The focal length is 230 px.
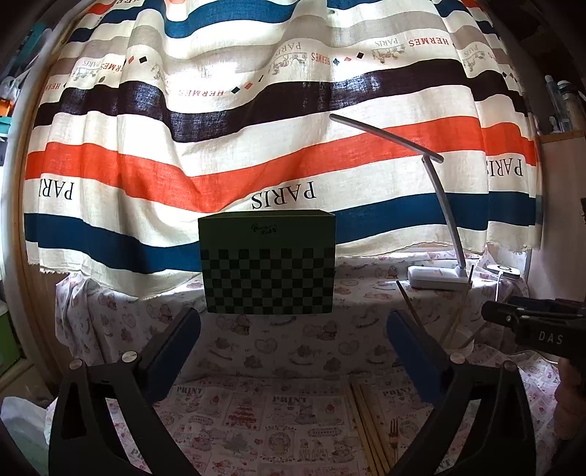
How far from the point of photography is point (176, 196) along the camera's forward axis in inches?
12.02

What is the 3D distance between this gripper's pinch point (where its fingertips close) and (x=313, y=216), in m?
0.15

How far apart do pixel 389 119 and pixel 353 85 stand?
102 millimetres

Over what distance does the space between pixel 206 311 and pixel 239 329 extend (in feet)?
0.19

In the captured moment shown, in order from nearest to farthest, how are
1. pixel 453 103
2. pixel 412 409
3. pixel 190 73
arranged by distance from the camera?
pixel 412 409 → pixel 453 103 → pixel 190 73

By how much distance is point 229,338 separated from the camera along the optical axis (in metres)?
0.32

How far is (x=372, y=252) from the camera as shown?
416 millimetres

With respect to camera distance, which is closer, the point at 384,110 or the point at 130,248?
the point at 130,248

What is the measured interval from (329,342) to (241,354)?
5.48 inches

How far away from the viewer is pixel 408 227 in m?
0.41

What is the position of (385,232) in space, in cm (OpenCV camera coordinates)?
(18.4, -2.4, 41.5)

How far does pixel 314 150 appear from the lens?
16.01 inches

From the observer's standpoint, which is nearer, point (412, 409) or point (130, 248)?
point (412, 409)

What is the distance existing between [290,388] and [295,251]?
226mm

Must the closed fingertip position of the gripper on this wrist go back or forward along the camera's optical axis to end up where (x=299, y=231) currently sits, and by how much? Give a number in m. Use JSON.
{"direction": "forward", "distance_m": 0.137}

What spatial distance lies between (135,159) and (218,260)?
204mm

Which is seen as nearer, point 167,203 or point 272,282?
point 272,282

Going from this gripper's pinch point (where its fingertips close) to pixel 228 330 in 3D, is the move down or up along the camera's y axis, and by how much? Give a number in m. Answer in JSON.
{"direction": "down", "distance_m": 0.096}

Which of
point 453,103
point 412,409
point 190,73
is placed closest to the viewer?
point 412,409

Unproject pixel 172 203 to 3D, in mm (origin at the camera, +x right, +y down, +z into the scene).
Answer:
(-182, -63, 307)

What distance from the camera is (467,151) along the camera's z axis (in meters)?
0.27

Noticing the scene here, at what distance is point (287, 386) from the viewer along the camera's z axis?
0.31m

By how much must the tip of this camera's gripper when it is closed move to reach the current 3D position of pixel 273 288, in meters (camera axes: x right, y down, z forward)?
(-0.023, 0.021, 0.151)

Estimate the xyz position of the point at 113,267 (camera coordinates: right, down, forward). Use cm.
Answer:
(-29.1, 3.7, 28.1)

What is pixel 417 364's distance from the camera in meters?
0.07

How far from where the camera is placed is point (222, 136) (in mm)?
311

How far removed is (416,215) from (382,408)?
35.4cm
